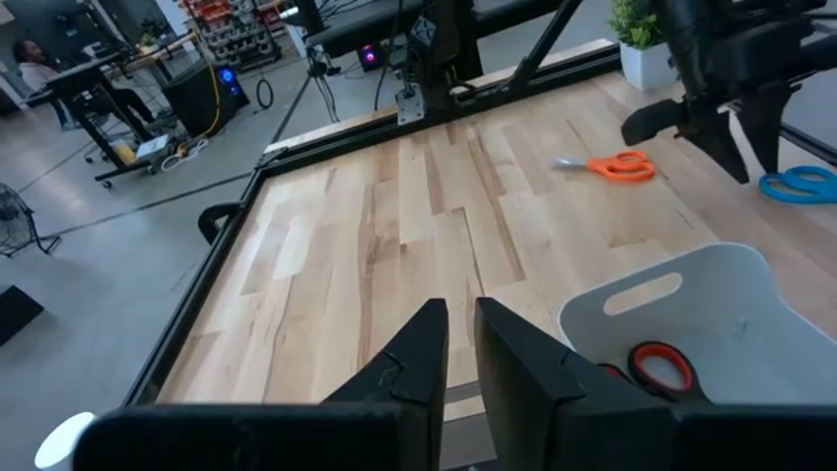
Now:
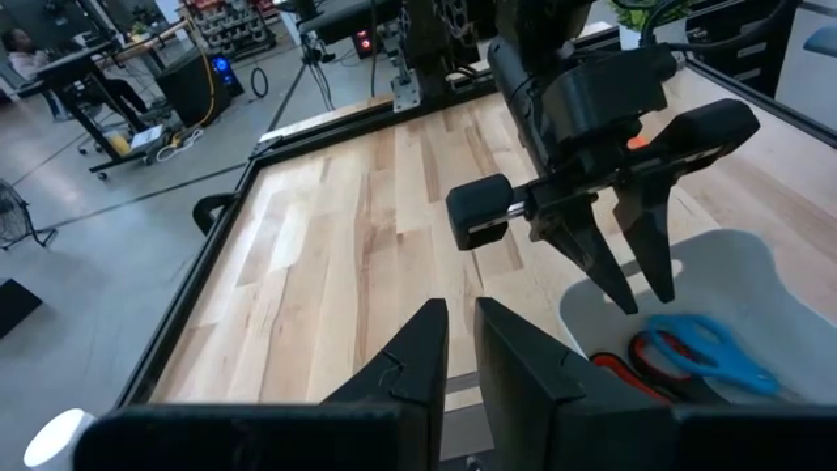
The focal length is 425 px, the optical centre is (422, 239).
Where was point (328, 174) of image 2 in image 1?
[333, 185]
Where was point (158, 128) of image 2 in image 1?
[164, 138]
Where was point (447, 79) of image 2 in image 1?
[451, 93]
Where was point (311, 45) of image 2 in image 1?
[317, 58]
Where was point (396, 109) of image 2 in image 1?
[401, 121]
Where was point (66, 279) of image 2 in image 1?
[68, 286]
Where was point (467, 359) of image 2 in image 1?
[468, 367]
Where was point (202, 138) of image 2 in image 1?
[206, 148]
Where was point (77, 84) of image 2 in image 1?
[85, 94]
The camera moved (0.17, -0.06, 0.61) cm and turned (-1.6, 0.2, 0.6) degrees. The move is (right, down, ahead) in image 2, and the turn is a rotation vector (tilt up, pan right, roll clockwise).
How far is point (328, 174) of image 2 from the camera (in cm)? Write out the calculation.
Match in image 1: (333, 185)
Lens distortion: small
Without the rotation = (333, 185) rotated by (1.6, -0.2, -0.6) degrees = (330, 174)
Parallax in x = 330 - 328 = 2 px, too small to triangulate
Estimated depth: about 70.9 cm
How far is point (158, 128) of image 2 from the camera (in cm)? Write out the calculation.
Match in image 1: (164, 138)
Lens distortion: small
Without the rotation = (164, 138) rotated by (1.6, -0.2, -0.6) degrees = (159, 128)
Parallax in x = 159 - 158 = 1 px, too small to triangulate
Estimated depth: about 422.2 cm
